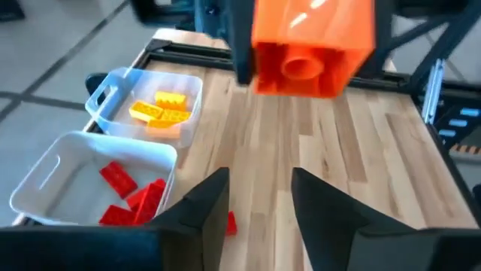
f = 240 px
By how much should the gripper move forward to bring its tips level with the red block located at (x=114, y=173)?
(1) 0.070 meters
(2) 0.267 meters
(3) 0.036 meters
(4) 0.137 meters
(2)
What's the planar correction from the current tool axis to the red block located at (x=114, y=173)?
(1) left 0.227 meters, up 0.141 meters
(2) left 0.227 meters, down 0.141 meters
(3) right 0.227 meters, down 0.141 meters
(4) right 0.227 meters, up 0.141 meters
(2)
